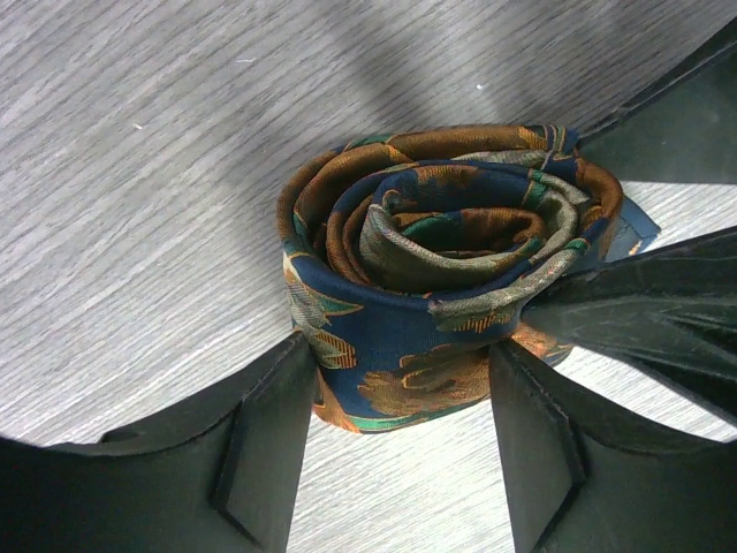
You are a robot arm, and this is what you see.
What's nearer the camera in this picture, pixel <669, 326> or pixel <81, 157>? Pixel <669, 326>.
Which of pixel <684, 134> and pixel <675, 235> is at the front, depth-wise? Pixel <684, 134>.
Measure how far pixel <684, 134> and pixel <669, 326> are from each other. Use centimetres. 6.2 cm.
